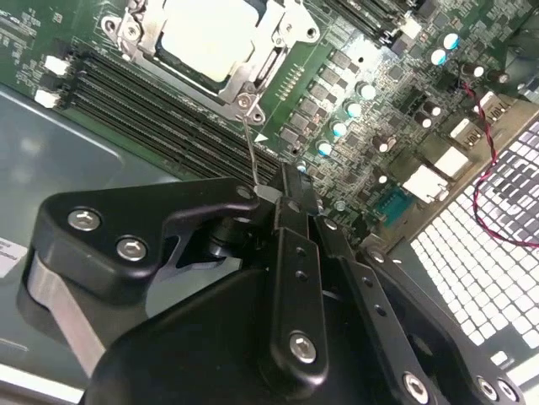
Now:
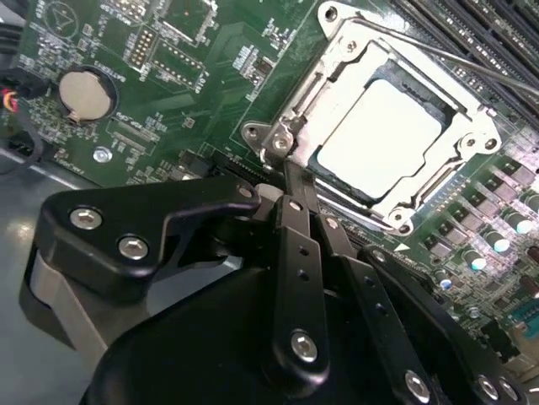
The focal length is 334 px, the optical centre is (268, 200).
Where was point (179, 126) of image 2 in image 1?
[50, 20]
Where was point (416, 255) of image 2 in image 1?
[275, 145]
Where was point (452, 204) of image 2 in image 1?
[295, 94]
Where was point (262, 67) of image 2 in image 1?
out of view
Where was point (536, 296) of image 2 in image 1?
[380, 181]
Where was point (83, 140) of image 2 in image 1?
out of view
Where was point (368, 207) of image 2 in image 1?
[217, 94]
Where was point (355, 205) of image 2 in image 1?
[206, 92]
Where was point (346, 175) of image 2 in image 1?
[188, 59]
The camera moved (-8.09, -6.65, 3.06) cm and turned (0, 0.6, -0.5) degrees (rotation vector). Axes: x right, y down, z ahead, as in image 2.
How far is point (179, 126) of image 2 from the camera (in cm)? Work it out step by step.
Same point in image 1: (50, 20)
Lens distortion: small
With the camera's turn undone = (50, 20) rotated by (0, -0.6, 0.5) degrees = (47, 17)
Shift in x = 47 - 179 = -132 px
Pixels from centre = 47 - 268 = -221 px
Depth = (focal length * move right - pixels from centre * move ahead) / shift = (334 * (-8.09) - (-221) * 3.06) / (-132) = (-2702.06 - (-676.26)) / (-132) = -2025.8 / (-132) = 15.3 cm
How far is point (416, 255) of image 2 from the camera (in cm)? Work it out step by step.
Same point in image 1: (275, 145)
Lens distortion: small
With the camera's turn undone = (275, 145) rotated by (0, -0.6, 0.5) degrees = (272, 145)
Shift in x = 272 - 416 = -144 px
Pixels from centre = 272 - 268 = 4 px
Depth = (focal length * move right - pixels from centre * move ahead) / shift = (334 * (-8.09) - 4 * 3.06) / (-144) = (-2702.06 - 12.24) / (-144) = -2714.3 / (-144) = 18.8 cm
